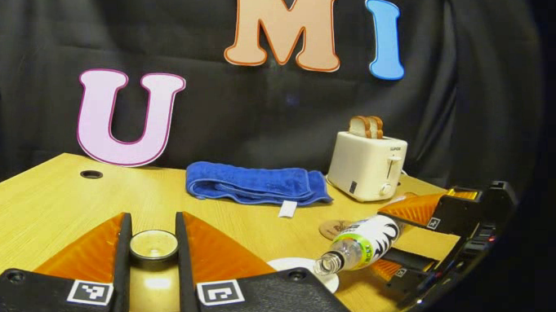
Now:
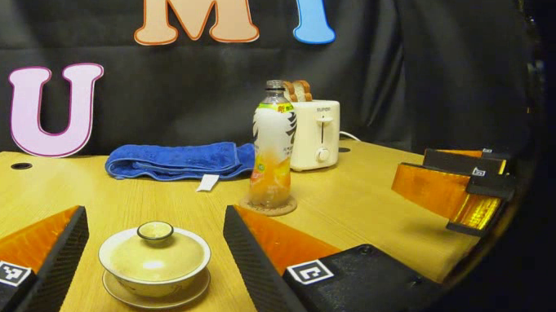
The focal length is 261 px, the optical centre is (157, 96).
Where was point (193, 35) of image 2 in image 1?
[281, 59]
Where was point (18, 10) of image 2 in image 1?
[98, 8]
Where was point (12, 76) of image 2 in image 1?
[84, 76]
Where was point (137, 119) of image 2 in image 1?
[213, 136]
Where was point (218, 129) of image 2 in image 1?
[289, 154]
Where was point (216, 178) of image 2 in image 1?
[295, 205]
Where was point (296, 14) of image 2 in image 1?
[374, 48]
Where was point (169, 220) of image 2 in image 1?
[259, 246]
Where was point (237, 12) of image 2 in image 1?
[322, 41]
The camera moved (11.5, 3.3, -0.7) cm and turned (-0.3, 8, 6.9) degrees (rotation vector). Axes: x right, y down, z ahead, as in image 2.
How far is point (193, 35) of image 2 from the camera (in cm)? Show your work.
Match in image 1: (281, 59)
Lens distortion: too large to triangulate
Estimated depth ≈ 63.0 cm
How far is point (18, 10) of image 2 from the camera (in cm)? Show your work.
Match in image 1: (98, 8)
Lens distortion: too large to triangulate
Estimated depth ≈ 63.4 cm
